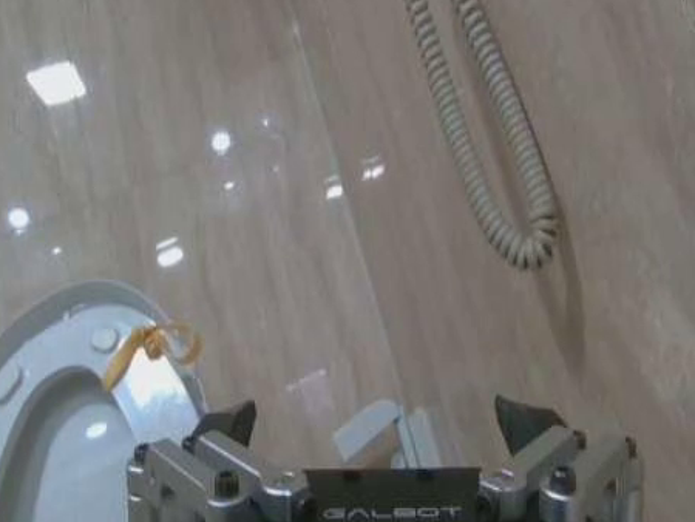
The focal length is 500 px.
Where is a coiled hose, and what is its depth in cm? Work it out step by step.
Position in the image: (524, 250)
Edge pixels: (429, 87), (504, 59)
Span in pixels = √((504 - 429)² + (87 - 59)²) = 80 px
True span ≈ 5.4 cm
Depth = focal length × true span / span in pixels = 500 × 5.4 / 80 = 33.8 cm
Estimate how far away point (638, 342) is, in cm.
30.6
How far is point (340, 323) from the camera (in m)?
1.00
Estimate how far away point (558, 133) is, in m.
0.33
